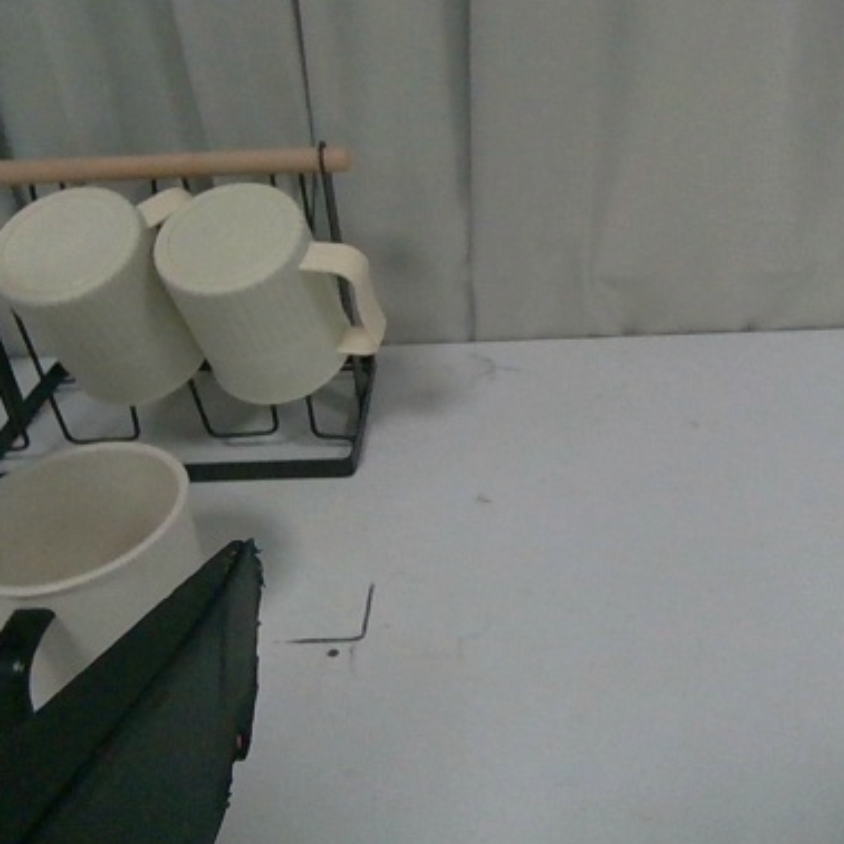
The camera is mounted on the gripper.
In the pointing direction, the distance still to close between the jaws and the cup at (83, 536) is 23.6cm.
Compared with the fingertips, the cup at (83, 536) sits off to the side by 21.0cm left.
